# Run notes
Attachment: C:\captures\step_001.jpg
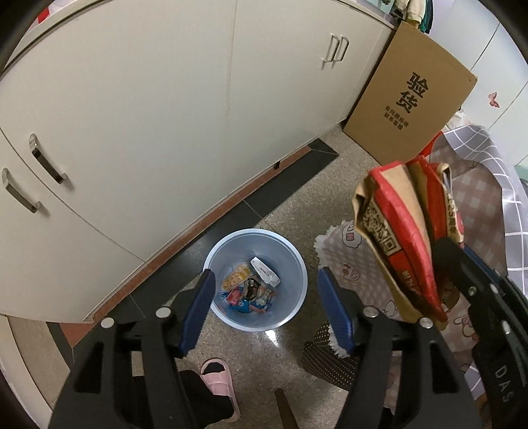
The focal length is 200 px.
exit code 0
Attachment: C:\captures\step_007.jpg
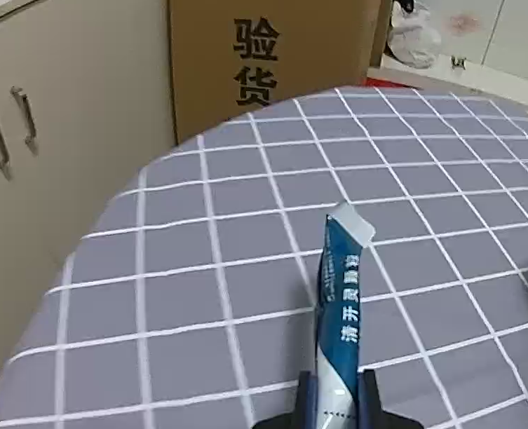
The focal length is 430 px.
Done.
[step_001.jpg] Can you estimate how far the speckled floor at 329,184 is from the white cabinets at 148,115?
Around 83.3 cm.
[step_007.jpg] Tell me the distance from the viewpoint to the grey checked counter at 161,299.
Around 18.8 cm.
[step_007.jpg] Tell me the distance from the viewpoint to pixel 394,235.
Looks like 22.1 cm.
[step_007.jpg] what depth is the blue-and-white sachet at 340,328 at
That's 12.3 cm.
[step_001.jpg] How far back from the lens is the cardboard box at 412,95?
About 64.8 cm from the camera.
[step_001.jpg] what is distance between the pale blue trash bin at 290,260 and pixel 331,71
About 62.9 cm, straight-line.
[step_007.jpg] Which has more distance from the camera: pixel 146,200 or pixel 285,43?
Pixel 285,43 is farther.
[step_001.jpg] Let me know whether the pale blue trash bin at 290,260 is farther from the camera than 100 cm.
Nope
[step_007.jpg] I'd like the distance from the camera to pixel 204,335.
I'd estimate 17.5 cm.
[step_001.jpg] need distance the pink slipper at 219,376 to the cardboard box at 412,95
It's about 140.9 cm.
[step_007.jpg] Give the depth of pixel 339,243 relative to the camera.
It's 14.7 cm away.
